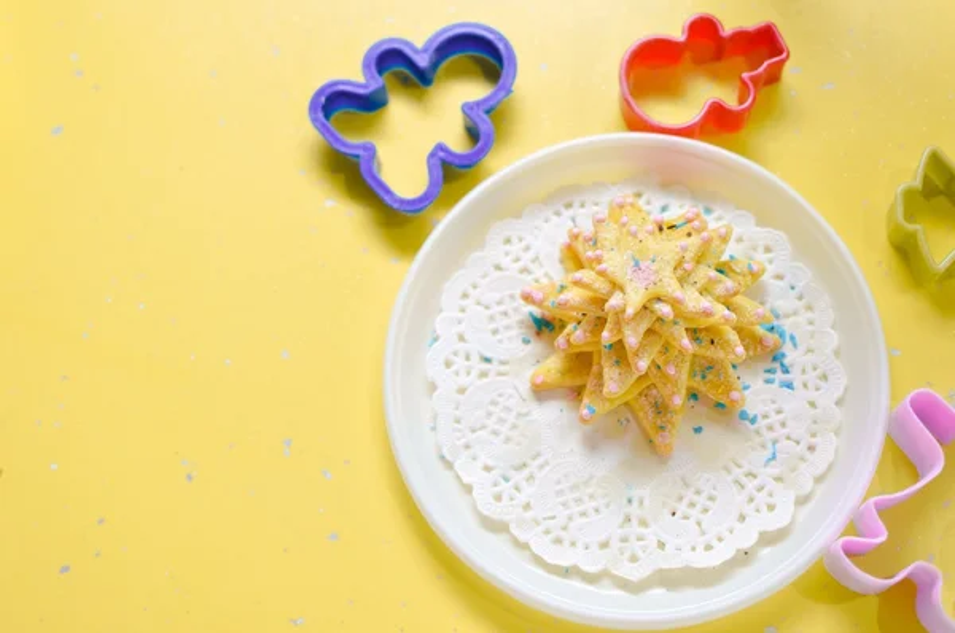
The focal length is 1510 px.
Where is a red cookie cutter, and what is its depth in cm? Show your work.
Location: (705, 51)
Endpoints: (621, 96), (787, 48)
Size in the image = √((787 - 621)² + (96 - 48)²) = 173 px
Physical size ≈ 7.4 cm
Distance from the camera = focal length × physical size / size in the image = 1510 × 7.4 / 173 = 64.6 cm
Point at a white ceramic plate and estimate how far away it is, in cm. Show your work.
Location: (662, 587)
Endpoints: (405, 282), (868, 482)
Size in the image = √((868 - 405)² + (482 - 282)²) = 504 px
Physical size ≈ 20.1 cm
Distance from the camera = focal length × physical size / size in the image = 1510 × 20.1 / 504 = 60.2 cm
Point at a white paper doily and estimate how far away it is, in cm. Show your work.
Location: (611, 455)
Endpoints: (427, 363), (831, 458)
Size in the image = √((831 - 427)² + (458 - 363)²) = 415 px
Physical size ≈ 16.4 cm
Distance from the camera = focal length × physical size / size in the image = 1510 × 16.4 / 415 = 59.7 cm
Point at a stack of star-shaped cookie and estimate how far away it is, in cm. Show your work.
Location: (651, 317)
Endpoints: (527, 288), (769, 352)
Size in the image = √((769 - 527)² + (352 - 288)²) = 250 px
Physical size ≈ 9.5 cm
Distance from the camera = focal length × physical size / size in the image = 1510 × 9.5 / 250 = 57.4 cm
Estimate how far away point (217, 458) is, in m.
0.613
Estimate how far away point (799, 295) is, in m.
0.612
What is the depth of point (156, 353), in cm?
62.9
